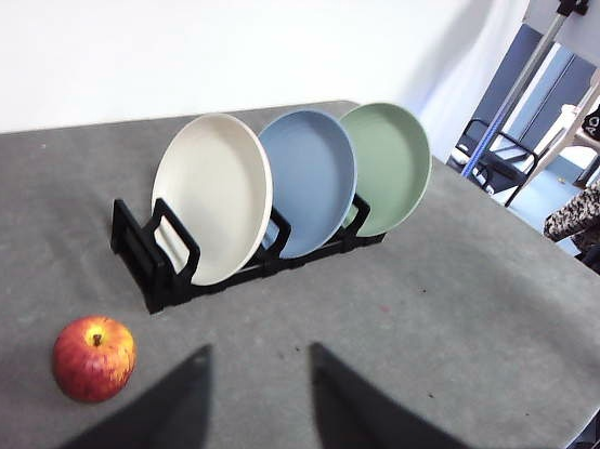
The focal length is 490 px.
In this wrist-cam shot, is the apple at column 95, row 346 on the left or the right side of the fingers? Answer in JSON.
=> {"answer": "left"}
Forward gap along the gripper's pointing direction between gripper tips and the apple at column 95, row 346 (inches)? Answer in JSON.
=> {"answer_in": 10.9}
